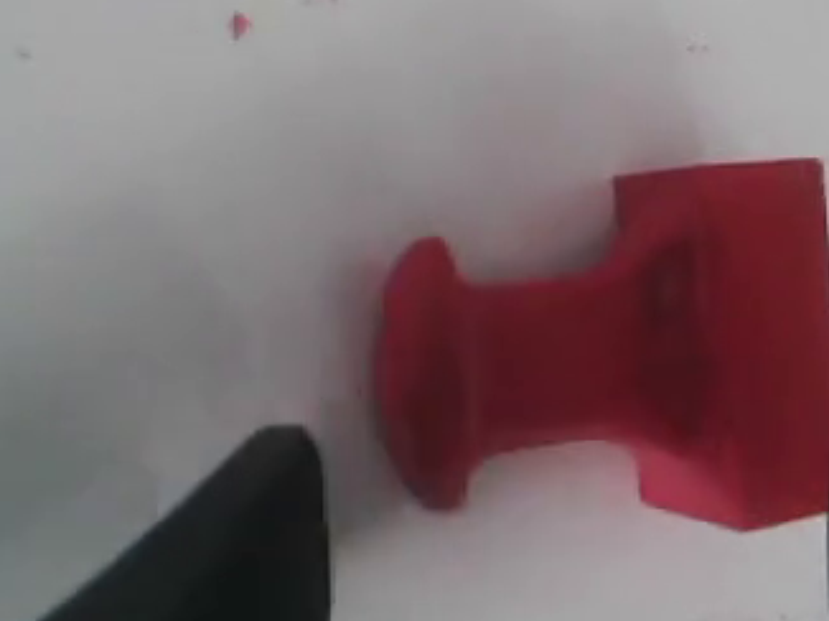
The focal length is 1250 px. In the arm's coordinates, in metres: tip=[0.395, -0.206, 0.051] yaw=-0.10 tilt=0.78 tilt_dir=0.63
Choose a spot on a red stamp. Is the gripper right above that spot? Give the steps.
Red stamp: pixel (629, 352)
Spot straight below the gripper: (430, 487)
Gap right in the image ~ 0.025 m
Gap up in the image ~ 0.015 m
Image right, in the arm's axes = (cos(yaw), sin(yaw)) = (cos(-0.10), sin(-0.10)) = (0.995, -0.100)
Image up, in the arm's axes = (-sin(yaw), cos(yaw)) = (0.100, 0.995)
Move = gap right * image right + gap up * image up = 0.025 * (0.995, -0.100) + 0.015 * (0.100, 0.995) = (0.026, 0.012) m
Goal = tip + move = (0.395, -0.206) + (0.026, 0.012) = (0.421, -0.194) m
Length of the move = sqrt(0.026**2 + 0.012**2) = 0.029 m
Lined up (within 0.02 m)? 0.029 >= 0.02, so no
